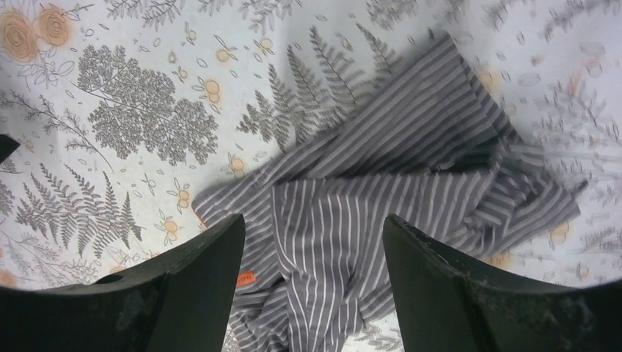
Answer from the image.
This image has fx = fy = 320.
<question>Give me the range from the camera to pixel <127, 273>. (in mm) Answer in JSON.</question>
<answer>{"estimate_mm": 81}</answer>
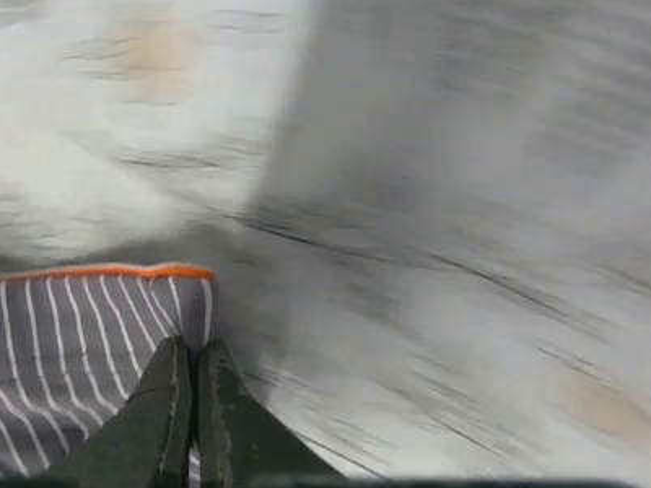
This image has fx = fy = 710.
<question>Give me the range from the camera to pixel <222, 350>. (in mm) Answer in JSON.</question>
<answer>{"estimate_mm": 133}</answer>
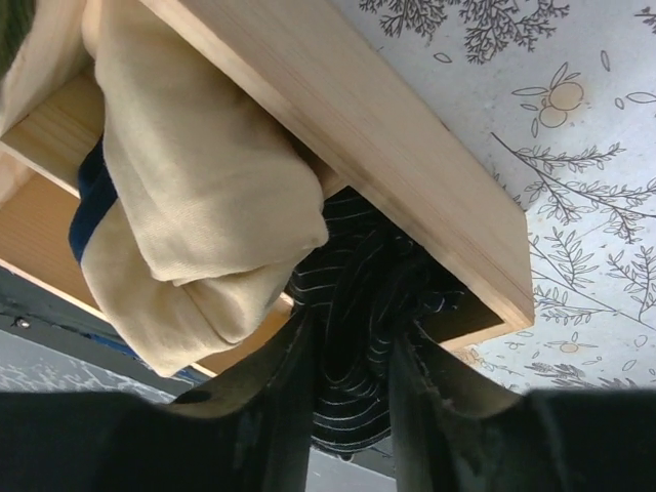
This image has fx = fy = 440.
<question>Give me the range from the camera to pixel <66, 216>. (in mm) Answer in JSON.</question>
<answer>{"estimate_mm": 210}</answer>
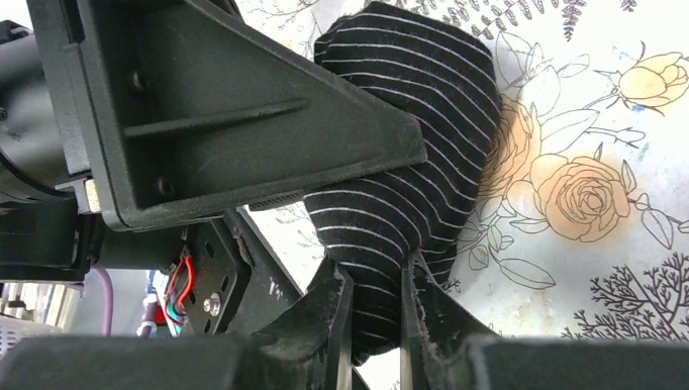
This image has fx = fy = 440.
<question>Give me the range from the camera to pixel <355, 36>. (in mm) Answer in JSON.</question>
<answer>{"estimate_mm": 140}</answer>
